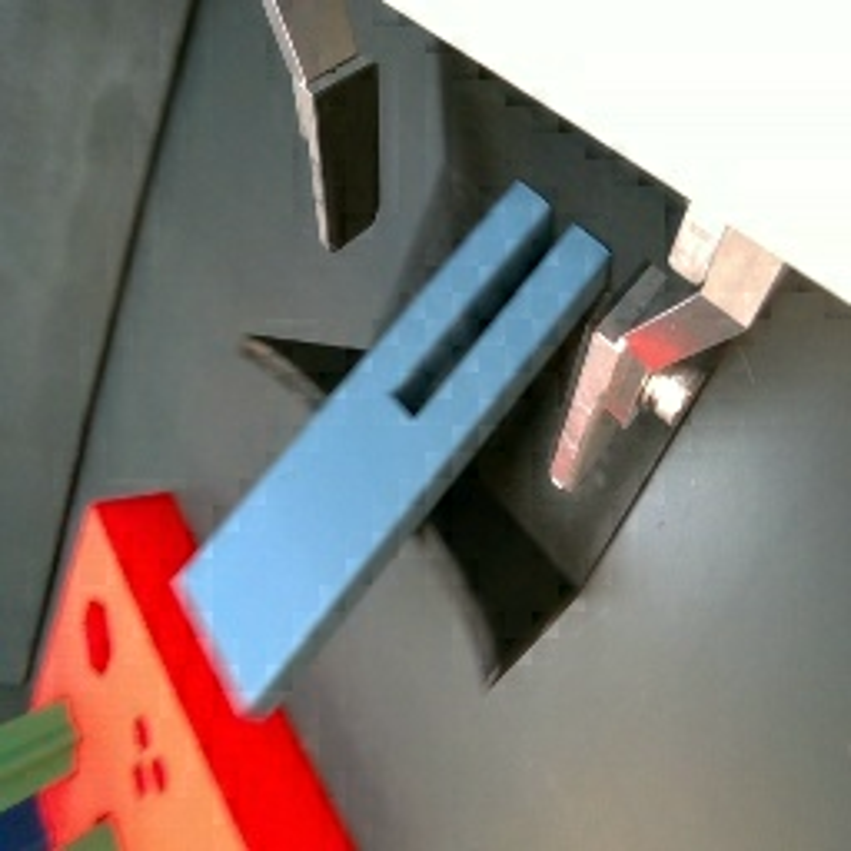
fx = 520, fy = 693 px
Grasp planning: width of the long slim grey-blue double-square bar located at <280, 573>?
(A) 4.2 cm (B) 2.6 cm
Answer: A
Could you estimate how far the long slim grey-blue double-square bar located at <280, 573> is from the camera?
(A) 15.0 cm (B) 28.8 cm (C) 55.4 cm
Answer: A
